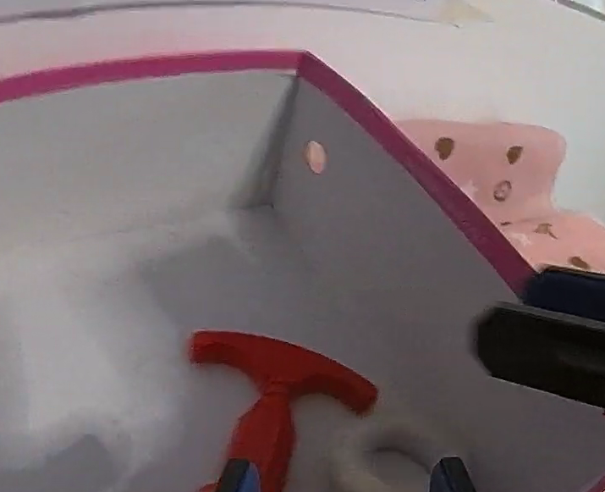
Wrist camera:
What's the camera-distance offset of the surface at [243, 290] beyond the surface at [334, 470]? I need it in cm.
7.3

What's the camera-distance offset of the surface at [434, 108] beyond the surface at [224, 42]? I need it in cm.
10.2

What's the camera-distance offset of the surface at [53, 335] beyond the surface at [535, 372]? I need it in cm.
12.7

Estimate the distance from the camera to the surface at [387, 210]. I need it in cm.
23.0

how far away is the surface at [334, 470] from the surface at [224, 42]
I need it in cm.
22.6

